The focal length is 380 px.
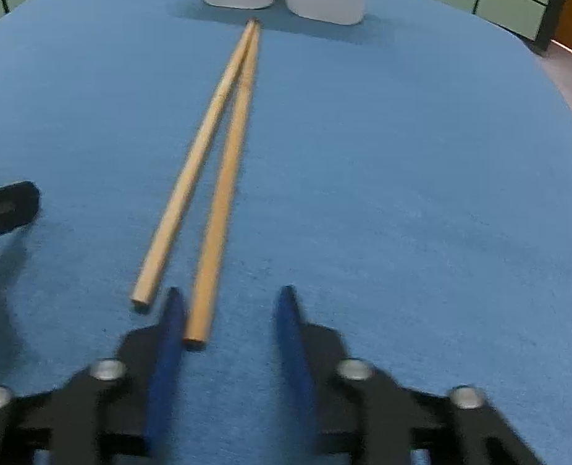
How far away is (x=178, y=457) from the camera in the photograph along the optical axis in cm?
9.9

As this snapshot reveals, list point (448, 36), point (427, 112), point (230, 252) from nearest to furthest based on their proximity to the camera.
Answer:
point (230, 252), point (427, 112), point (448, 36)

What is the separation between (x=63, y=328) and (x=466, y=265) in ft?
0.533

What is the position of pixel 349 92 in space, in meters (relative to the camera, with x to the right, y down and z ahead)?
(0.040, -0.082, 0.213)

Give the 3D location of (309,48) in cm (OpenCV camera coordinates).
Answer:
(1.9, -12.7, 24.1)

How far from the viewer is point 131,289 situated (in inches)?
5.12

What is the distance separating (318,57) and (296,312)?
0.190 meters

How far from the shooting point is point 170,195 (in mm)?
157

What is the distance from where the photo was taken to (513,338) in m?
0.131

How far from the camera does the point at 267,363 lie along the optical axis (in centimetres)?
12.1

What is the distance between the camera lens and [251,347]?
4.86 inches

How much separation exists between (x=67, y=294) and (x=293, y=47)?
8.32 inches

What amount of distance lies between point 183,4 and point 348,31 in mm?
147

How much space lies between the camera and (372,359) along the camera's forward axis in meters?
0.124

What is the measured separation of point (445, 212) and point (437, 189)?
0.014 meters

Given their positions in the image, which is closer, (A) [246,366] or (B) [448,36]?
(A) [246,366]

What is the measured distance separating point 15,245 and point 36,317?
0.127 ft

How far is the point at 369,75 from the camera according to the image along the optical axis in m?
0.228

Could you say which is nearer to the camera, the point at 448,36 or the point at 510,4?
the point at 448,36

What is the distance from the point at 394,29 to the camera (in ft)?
0.911

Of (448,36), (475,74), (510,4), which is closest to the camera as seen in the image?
(475,74)

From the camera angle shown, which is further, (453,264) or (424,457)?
(453,264)

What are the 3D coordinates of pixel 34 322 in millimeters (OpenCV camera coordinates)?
(-93, 36, 116)
